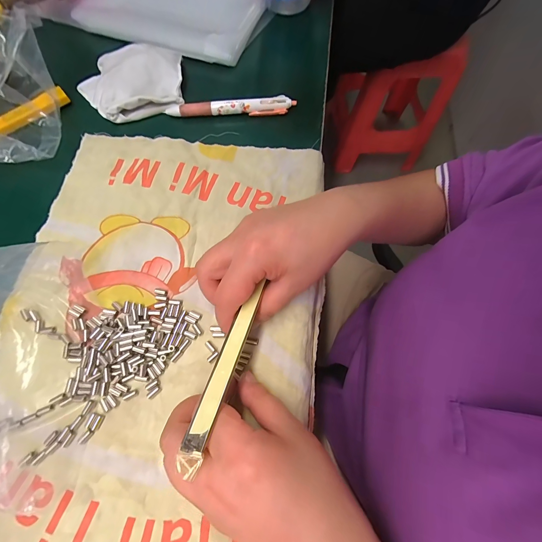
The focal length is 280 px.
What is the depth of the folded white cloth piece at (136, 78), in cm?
31.5
